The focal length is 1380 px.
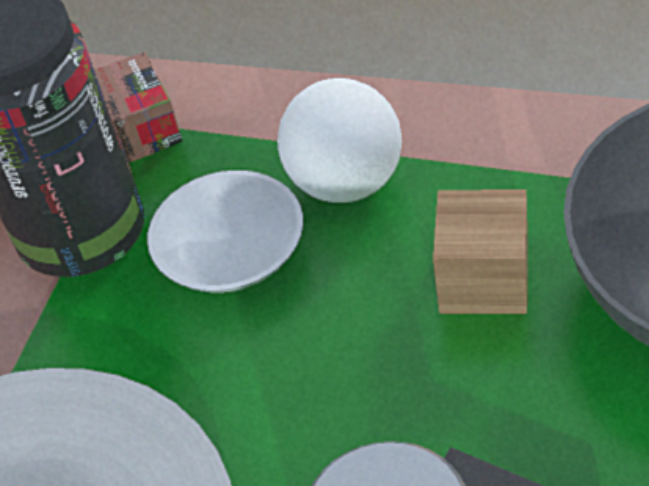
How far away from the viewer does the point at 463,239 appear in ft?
2.215

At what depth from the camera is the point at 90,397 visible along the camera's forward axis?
0.681m

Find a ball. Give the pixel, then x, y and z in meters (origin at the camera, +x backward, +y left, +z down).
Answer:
(339,140), at (-0.712, -0.008, -0.053)

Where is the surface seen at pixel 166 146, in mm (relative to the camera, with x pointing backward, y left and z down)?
(-804, 91, -56)

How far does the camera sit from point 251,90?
2.731 feet

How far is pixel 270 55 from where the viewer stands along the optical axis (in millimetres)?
2133

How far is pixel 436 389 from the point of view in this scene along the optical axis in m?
0.675

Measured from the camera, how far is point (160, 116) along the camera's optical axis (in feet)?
2.581

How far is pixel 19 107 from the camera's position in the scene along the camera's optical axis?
65.0 centimetres

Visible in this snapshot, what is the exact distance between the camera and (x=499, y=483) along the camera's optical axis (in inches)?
24.06
